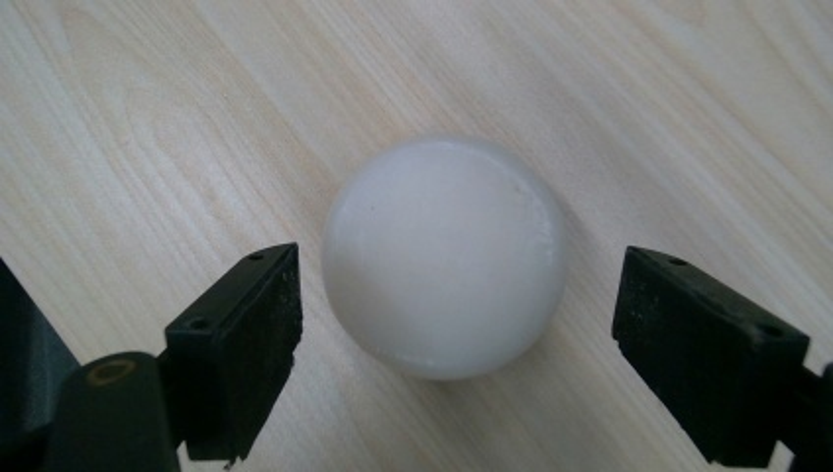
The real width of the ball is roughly 6 cm.
